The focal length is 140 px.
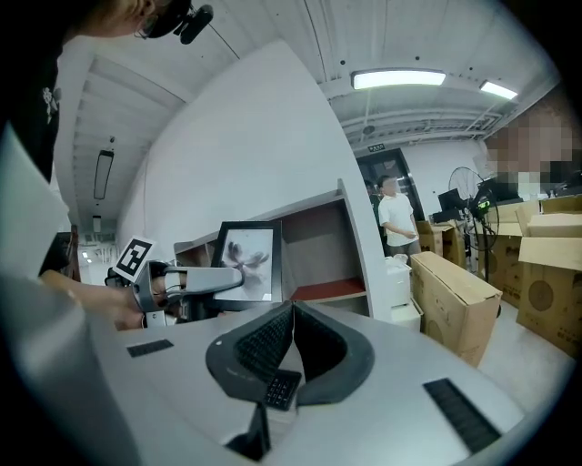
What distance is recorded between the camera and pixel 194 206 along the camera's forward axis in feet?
2.428

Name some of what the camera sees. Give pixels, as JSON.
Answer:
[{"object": "person", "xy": [396, 217]}]

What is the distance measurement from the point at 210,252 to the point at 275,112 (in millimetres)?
741

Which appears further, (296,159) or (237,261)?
(296,159)

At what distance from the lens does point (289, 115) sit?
0.535 meters

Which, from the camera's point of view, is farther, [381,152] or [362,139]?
[381,152]

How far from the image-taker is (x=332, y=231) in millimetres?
493

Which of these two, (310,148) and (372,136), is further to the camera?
(372,136)

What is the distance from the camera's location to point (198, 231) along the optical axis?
2.388ft

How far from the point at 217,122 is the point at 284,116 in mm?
496

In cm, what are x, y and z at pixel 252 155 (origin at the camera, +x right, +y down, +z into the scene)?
(-19.4, -37.6, 59.8)

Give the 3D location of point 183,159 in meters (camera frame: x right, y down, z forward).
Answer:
(-0.824, -0.553, 0.800)

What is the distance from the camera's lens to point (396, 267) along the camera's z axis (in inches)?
32.95

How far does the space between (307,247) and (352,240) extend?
168 mm

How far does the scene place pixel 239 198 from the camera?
24.51 inches

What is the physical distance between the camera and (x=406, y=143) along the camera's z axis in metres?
2.268

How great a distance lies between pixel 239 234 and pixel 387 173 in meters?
3.563

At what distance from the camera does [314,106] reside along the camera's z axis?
49.8cm
